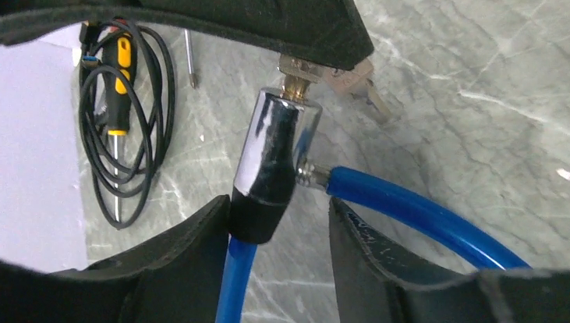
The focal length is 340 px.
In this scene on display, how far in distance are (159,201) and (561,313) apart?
0.304m

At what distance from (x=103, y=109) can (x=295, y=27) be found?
33.1 cm

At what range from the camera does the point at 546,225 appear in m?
0.113

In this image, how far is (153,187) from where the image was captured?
30.9 cm

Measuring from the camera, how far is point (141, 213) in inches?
12.67

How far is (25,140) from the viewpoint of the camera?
0.438 metres

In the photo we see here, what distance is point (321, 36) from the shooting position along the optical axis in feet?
0.365

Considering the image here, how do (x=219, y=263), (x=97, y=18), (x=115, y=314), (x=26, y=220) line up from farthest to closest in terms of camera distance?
(x=26, y=220) > (x=219, y=263) > (x=97, y=18) > (x=115, y=314)

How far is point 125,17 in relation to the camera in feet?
0.300

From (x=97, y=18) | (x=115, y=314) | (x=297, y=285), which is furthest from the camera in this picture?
(x=297, y=285)

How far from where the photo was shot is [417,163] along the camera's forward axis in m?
0.146

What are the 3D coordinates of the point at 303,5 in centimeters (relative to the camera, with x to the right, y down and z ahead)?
(0.6, -4.9, 10.5)

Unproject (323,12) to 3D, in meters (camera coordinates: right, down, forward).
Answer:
(0.012, -0.048, 0.107)

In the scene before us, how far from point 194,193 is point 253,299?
0.095m

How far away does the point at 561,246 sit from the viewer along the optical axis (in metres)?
0.110

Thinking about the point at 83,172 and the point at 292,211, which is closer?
the point at 292,211

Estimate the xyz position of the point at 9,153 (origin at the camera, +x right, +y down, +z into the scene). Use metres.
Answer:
(-0.340, -0.010, 0.421)

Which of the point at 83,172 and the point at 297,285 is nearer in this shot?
the point at 297,285

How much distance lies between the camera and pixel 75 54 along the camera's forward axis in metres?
0.536

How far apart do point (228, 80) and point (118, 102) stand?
6.28 inches

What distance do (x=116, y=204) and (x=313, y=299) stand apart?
10.32 inches

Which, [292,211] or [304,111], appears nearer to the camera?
[304,111]

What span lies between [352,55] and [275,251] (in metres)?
0.127
